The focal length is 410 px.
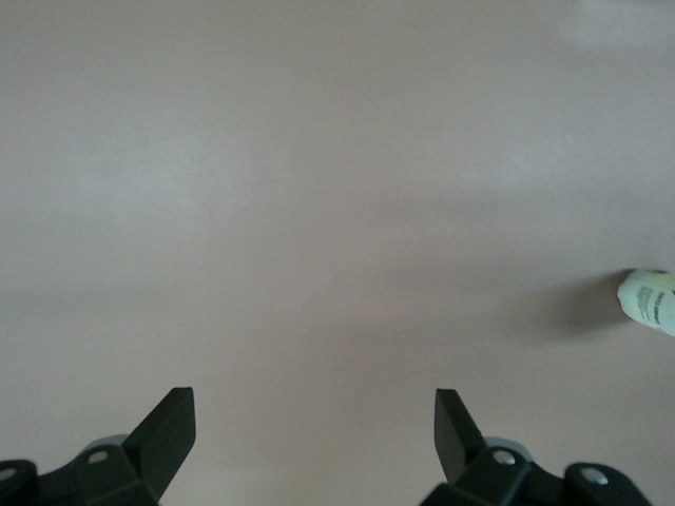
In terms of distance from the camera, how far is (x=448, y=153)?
51.0 cm

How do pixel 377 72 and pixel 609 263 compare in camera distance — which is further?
pixel 609 263

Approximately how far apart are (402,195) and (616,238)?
294 mm

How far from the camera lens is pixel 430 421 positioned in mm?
570

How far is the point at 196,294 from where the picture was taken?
52.7 cm

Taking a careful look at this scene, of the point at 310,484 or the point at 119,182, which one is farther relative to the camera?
the point at 310,484

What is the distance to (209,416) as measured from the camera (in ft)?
1.82

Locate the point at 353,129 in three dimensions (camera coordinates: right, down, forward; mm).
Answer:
(16, -158, 501)

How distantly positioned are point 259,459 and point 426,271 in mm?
349

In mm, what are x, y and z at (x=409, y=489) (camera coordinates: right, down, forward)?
(100, 336, 587)

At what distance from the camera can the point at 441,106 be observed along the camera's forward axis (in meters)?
0.50

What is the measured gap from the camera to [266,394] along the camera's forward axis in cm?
55.4

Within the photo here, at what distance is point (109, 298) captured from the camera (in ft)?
1.72

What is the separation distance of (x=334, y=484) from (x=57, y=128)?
1.939ft

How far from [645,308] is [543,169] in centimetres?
21.2

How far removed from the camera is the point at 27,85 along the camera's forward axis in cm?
47.7

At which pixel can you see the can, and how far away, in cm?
(649, 300), 49.6 cm

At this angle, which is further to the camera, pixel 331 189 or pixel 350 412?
pixel 350 412
